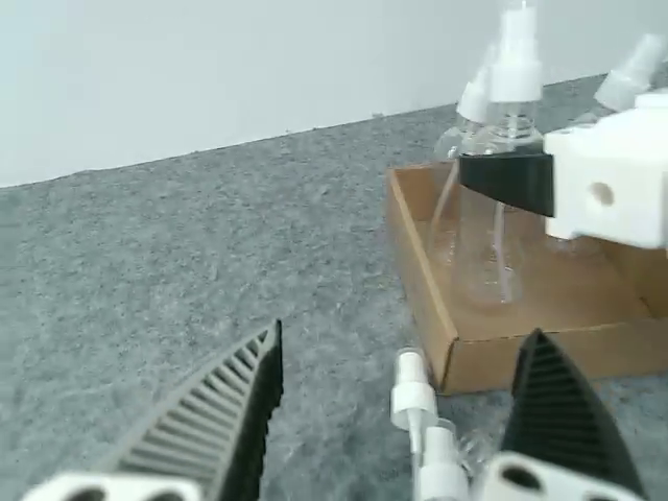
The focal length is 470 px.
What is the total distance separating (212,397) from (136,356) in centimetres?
22.3

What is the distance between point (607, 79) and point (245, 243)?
0.870 ft

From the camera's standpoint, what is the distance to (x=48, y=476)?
238 mm

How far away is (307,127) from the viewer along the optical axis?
50.2cm

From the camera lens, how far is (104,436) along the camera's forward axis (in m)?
0.252

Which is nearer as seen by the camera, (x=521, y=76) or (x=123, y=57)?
(x=521, y=76)

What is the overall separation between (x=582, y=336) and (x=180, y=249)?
280 millimetres

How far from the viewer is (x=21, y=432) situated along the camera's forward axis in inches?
10.15

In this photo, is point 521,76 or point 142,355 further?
point 142,355

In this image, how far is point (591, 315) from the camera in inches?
11.75

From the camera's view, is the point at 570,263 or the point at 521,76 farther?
the point at 570,263

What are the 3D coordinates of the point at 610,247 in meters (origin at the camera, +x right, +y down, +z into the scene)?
(0.196, -0.003, 0.335)

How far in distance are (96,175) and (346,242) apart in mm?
260

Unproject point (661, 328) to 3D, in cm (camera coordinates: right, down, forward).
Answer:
(16.3, 3.8, 23.5)

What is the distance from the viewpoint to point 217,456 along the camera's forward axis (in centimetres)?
8.0

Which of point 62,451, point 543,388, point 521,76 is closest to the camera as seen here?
point 543,388

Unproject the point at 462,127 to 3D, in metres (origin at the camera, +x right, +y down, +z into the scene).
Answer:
(0.075, -0.072, 0.274)

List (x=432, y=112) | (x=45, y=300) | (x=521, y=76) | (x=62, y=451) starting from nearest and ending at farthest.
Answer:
(x=521, y=76) → (x=62, y=451) → (x=45, y=300) → (x=432, y=112)

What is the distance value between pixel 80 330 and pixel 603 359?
313 millimetres

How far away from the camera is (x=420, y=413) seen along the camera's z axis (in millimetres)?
237

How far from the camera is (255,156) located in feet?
1.536

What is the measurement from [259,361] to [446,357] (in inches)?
5.99

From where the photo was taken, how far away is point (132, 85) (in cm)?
42.3
